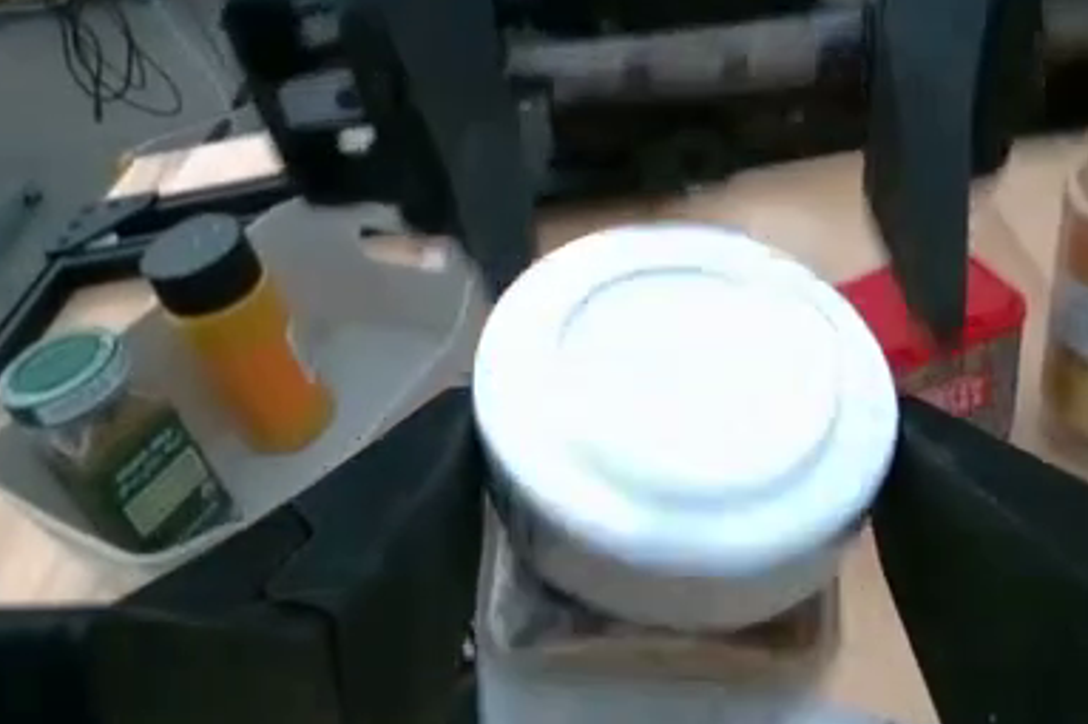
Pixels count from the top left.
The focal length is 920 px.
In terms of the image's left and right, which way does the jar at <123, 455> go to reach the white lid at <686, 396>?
right
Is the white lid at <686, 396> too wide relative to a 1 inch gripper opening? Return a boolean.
true
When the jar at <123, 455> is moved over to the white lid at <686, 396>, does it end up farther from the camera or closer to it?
closer
